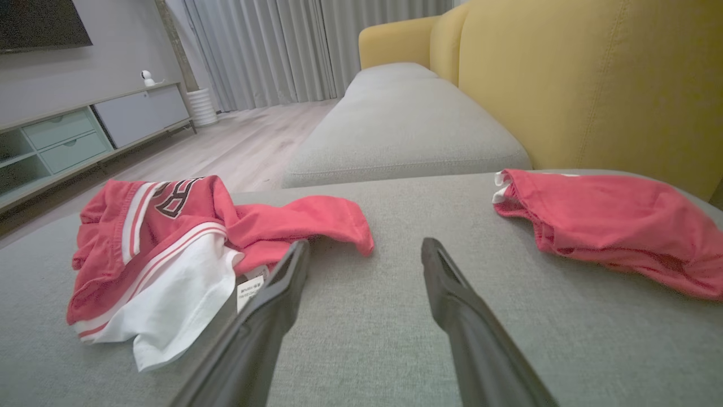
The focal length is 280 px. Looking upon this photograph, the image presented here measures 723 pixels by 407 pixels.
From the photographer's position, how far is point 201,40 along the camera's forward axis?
3.31 metres

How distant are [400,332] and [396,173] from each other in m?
0.42

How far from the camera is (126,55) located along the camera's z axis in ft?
7.67

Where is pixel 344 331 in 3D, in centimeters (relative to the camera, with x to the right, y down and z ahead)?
(-1.2, 7.6, 19.9)

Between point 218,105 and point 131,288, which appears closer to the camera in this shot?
point 131,288

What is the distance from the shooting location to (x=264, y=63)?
3.40 meters

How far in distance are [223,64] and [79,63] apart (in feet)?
5.71

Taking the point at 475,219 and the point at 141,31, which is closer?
the point at 475,219

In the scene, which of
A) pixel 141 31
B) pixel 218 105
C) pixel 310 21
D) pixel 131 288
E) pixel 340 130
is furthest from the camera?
pixel 218 105

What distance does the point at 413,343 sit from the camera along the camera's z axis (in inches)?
7.30

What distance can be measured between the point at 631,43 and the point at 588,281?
422 millimetres

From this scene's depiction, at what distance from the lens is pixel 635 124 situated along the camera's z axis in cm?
43.6

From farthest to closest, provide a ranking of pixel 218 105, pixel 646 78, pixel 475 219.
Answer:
pixel 218 105
pixel 646 78
pixel 475 219

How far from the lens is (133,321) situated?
19.7 centimetres

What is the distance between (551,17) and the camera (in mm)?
520

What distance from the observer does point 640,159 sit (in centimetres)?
46.3

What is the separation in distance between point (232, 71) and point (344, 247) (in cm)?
410.2

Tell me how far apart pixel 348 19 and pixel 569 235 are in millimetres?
3689

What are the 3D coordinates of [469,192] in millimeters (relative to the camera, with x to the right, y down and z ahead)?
(137, -43, 353)

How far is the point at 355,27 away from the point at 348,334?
12.167 feet

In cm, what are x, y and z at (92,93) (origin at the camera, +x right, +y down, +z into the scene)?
(-207.7, -102.2, 204.6)

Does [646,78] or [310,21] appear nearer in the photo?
[646,78]

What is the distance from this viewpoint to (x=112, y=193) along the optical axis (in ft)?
0.85
